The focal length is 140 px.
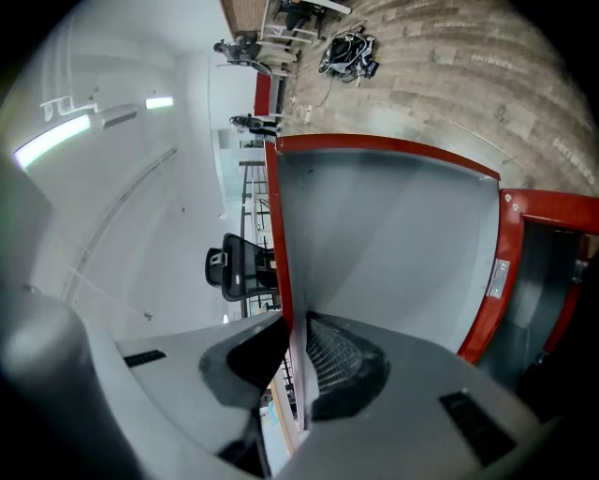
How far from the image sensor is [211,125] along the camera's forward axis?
3.16 meters

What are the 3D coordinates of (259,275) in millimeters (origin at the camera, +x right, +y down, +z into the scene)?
(-299, 251, 1044)

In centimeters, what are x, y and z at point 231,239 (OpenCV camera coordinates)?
(-50.7, -2.1, 100.8)

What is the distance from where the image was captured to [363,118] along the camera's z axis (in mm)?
743

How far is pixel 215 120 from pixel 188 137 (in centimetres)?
95.6

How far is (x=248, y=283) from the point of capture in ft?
3.13

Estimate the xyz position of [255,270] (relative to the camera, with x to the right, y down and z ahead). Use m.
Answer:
(-0.331, 0.213, 1.032)

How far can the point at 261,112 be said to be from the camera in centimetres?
277.1

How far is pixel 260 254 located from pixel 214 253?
1.163 feet

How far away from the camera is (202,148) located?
3.44 m

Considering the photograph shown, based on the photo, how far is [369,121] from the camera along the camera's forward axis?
70.5 centimetres

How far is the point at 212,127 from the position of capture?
327.9 centimetres

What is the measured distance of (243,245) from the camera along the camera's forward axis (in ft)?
3.47

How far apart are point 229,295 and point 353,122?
1.52 m

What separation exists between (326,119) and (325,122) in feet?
0.11

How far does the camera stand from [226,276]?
33.62 inches
